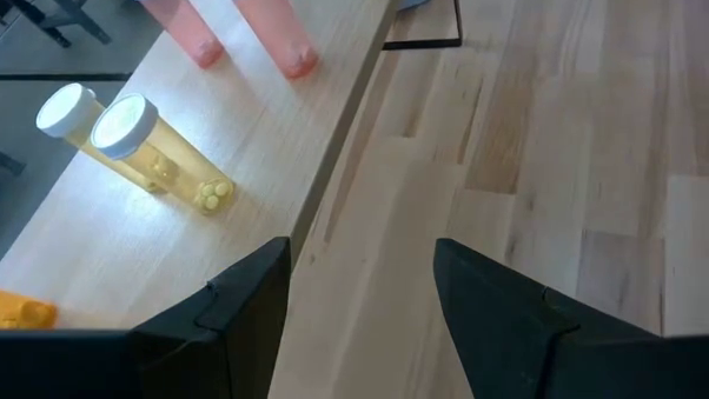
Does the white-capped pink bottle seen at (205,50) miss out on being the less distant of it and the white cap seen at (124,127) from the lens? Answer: yes
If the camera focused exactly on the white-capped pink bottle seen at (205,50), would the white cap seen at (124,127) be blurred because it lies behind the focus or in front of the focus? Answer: in front of the focus
